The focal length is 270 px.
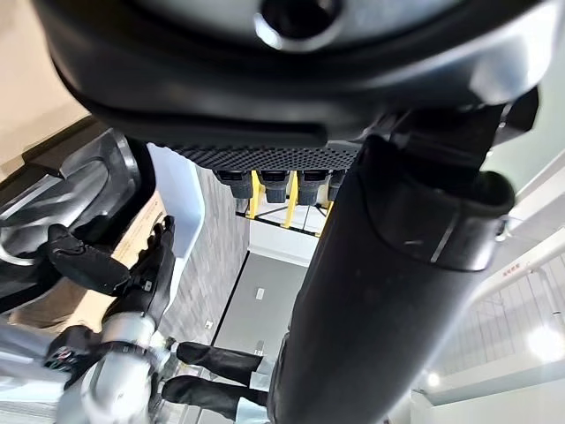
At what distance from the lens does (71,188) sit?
357mm

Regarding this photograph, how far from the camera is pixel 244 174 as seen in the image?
125 millimetres

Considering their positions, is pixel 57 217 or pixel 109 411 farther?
pixel 57 217

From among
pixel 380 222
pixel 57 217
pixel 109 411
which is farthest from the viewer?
pixel 57 217

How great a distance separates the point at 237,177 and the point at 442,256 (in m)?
0.096

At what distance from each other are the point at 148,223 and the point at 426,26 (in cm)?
54.5

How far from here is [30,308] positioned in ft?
1.140

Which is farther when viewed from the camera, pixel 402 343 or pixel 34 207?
pixel 34 207

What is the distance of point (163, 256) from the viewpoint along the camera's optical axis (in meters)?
0.366

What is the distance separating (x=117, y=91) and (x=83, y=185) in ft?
1.339

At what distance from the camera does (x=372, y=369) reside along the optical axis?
0.076 m

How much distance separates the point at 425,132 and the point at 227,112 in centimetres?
4.1

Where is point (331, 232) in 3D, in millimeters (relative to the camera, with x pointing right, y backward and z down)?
(10, -73, 3)

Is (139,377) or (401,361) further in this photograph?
(139,377)

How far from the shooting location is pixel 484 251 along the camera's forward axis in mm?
62

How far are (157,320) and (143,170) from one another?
10.65 inches

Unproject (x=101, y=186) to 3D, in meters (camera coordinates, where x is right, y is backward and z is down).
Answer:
(-0.289, -0.407, -0.053)

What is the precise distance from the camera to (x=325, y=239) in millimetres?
76

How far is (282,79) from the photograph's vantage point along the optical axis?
51mm

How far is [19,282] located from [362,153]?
443mm

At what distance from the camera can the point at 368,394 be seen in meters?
0.083

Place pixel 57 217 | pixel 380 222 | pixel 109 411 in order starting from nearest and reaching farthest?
pixel 380 222 → pixel 109 411 → pixel 57 217

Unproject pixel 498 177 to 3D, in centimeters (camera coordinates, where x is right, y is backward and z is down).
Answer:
(4.7, -6.1, -1.0)
